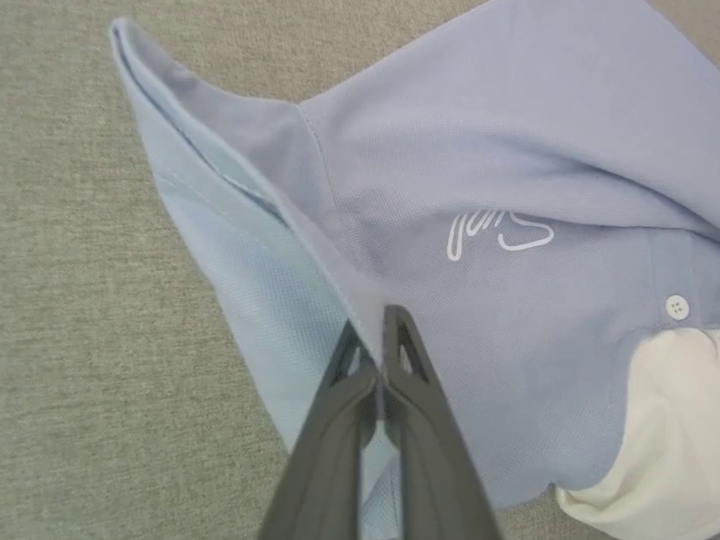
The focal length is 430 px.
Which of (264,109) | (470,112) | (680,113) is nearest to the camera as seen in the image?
(264,109)

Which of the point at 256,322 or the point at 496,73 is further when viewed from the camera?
the point at 496,73

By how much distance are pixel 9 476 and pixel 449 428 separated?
12.9 cm

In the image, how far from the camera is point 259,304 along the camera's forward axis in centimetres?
13.3

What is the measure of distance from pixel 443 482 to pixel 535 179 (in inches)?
6.44

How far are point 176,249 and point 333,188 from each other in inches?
2.29

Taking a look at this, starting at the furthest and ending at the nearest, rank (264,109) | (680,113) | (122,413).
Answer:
(680,113), (264,109), (122,413)

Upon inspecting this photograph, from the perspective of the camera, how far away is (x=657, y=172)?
0.198 meters

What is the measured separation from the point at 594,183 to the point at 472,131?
0.229ft

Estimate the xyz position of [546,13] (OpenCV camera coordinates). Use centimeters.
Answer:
(10.5, -14.5, 22.6)

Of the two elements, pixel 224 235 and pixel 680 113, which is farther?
pixel 680 113

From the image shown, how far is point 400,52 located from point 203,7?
87 millimetres

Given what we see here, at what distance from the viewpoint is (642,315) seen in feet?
0.620

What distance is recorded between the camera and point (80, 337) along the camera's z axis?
135 mm

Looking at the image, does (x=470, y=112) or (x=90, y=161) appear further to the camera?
(x=470, y=112)

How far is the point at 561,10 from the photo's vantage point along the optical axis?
0.751 feet

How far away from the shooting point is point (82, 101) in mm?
153

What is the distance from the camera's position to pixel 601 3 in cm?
23.7

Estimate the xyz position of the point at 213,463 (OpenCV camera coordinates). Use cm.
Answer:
(-4.6, 6.0, 13.8)

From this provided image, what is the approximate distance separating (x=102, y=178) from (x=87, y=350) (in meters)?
0.056

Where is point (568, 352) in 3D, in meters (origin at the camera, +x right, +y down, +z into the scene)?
(0.087, 0.035, 0.173)

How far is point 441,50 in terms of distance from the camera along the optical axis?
0.198m

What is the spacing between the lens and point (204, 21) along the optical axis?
17.9 centimetres
